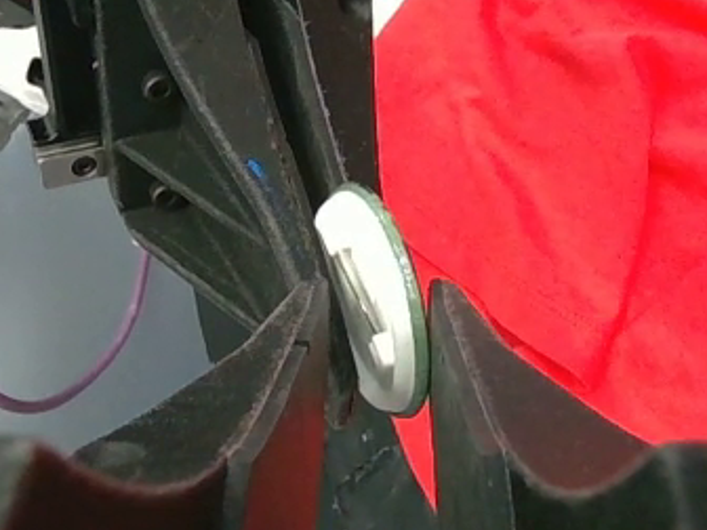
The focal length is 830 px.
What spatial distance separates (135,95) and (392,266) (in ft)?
0.257

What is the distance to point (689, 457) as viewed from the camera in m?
0.034

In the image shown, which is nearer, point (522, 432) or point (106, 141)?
point (522, 432)

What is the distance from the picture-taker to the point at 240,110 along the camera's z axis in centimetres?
15.5

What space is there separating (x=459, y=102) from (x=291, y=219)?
10.97 inches

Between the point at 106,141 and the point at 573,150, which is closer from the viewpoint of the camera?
the point at 106,141

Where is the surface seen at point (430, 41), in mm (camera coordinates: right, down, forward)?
(42, -122, 442)

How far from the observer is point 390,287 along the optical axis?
5.39 inches

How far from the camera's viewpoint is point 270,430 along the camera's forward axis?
84mm

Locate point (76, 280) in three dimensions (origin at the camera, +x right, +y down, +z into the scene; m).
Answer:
(-0.198, 0.010, 0.603)

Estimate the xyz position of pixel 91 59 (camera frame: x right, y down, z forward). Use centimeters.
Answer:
(-6.0, -4.7, 18.8)

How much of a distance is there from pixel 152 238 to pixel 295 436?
108 millimetres

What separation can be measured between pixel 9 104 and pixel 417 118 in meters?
0.452

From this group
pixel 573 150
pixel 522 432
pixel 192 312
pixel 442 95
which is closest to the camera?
pixel 522 432

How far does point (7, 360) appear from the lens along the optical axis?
2.062 feet

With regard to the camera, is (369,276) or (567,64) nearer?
(369,276)

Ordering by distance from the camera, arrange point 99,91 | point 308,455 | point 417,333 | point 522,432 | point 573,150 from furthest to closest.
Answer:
point 573,150 > point 99,91 > point 417,333 > point 308,455 > point 522,432

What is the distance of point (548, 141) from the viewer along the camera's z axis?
37.6 cm

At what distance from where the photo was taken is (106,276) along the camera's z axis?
58.1 cm

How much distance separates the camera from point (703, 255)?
32.0cm

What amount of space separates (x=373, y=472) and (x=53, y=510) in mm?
368

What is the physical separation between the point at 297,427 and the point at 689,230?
0.885ft

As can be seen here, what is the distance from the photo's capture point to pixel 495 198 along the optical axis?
38.5 cm
